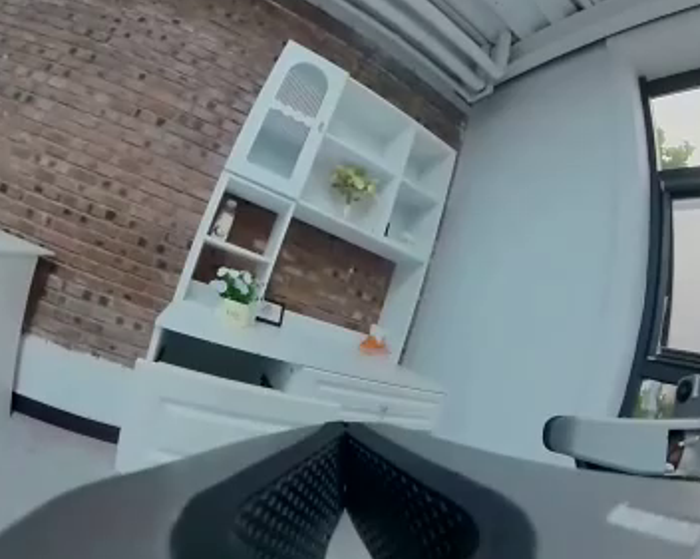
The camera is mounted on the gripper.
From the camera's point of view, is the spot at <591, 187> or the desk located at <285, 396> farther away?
the spot at <591, 187>
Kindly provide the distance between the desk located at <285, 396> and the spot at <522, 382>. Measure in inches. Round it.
43in
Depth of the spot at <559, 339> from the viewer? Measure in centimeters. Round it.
109cm
